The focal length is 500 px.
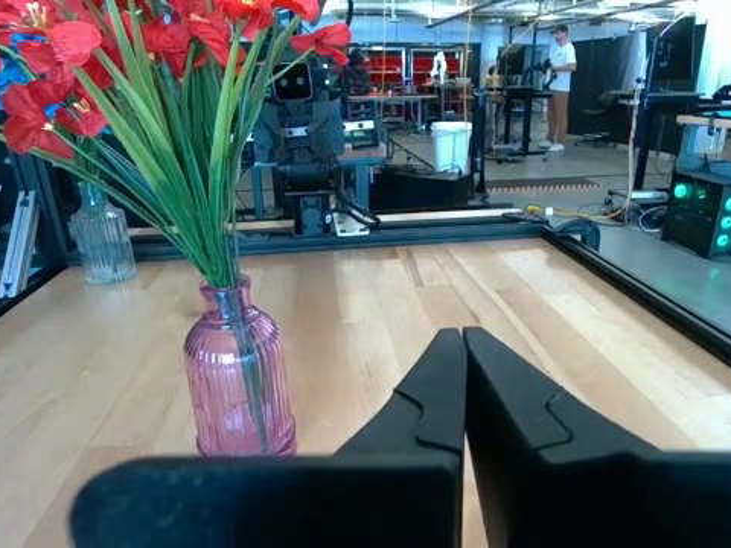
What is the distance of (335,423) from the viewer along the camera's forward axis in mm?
370

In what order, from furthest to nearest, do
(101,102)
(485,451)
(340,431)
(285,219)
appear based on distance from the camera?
(285,219)
(340,431)
(101,102)
(485,451)

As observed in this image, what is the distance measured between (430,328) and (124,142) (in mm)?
341

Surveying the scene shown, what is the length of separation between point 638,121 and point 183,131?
4.265 metres

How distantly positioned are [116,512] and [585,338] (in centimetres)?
49.2

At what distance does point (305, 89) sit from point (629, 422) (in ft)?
1.556

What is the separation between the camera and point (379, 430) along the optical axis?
6.4cm

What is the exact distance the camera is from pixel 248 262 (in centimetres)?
70.8

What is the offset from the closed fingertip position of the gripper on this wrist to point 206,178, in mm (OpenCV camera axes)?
(-101, -67, 153)

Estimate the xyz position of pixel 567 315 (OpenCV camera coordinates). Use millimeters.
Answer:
(218, 45, 513)

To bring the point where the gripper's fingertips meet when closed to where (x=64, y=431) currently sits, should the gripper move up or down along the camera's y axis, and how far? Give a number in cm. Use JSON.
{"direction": "down", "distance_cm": 9.7}

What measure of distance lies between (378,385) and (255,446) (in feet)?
0.440

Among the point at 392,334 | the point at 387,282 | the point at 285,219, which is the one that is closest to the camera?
the point at 392,334

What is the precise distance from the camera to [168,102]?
23.8 centimetres

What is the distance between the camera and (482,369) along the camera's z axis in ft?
0.266

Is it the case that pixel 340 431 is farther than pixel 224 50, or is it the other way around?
pixel 340 431

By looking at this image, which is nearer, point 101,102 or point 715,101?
point 101,102

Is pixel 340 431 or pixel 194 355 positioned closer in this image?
pixel 194 355

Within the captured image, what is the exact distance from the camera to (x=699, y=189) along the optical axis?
10.117 ft

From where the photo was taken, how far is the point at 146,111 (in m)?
0.233

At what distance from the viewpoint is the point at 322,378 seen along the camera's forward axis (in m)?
0.423

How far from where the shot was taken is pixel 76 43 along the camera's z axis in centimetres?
18.8

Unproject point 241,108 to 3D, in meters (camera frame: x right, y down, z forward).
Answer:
(-0.061, -0.082, 0.249)

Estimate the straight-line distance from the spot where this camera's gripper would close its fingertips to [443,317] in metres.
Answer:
0.422

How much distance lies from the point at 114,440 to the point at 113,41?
0.271 m

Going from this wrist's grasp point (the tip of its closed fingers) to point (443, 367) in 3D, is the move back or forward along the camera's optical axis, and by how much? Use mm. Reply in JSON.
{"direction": "back", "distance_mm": 26}

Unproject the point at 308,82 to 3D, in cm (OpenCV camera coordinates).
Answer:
(-6.4, -21.8, 56.5)
